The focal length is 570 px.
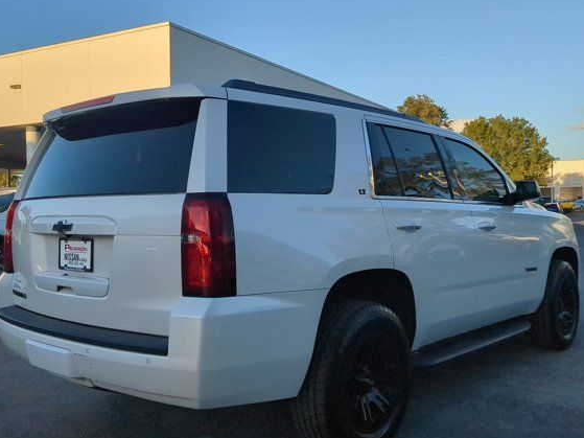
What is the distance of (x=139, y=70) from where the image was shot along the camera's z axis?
16668mm

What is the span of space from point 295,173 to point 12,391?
289cm

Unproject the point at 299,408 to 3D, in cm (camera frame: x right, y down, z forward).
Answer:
(4, 94, 284)

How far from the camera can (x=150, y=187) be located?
2.76m

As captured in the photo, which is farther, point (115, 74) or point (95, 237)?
point (115, 74)

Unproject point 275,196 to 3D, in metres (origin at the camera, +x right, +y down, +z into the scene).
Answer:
(-0.08, -0.11, 2.76)

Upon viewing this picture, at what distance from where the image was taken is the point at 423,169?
154 inches

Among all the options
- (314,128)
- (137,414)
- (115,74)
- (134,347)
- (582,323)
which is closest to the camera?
(134,347)

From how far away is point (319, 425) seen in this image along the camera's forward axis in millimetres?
2792

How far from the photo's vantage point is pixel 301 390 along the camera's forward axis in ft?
9.31

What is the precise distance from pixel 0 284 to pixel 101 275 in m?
1.13

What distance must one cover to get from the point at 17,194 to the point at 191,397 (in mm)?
2025

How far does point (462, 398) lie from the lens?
399 cm

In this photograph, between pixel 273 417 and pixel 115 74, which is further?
pixel 115 74

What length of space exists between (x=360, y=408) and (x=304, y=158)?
1352mm

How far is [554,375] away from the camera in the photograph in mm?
4531

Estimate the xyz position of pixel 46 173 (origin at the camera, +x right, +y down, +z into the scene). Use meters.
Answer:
(-1.48, -0.28, 3.47)

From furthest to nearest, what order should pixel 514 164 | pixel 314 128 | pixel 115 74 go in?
pixel 514 164 > pixel 115 74 > pixel 314 128

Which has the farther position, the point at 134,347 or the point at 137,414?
the point at 137,414

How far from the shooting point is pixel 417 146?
13.0 feet

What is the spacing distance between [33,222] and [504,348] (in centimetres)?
421

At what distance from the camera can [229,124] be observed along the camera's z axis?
107 inches

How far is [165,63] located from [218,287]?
14.8m
